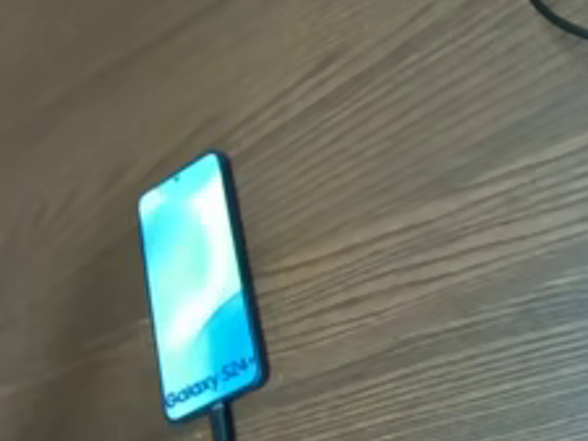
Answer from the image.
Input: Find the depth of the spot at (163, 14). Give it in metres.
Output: 0.645 m
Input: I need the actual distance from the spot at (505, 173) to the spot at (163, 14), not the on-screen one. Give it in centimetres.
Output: 32.2 cm
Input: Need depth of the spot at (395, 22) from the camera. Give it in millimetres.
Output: 504 mm
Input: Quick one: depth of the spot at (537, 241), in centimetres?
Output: 40.8 cm
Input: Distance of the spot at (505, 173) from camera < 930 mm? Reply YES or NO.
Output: YES
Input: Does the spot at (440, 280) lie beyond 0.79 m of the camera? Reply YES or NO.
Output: NO
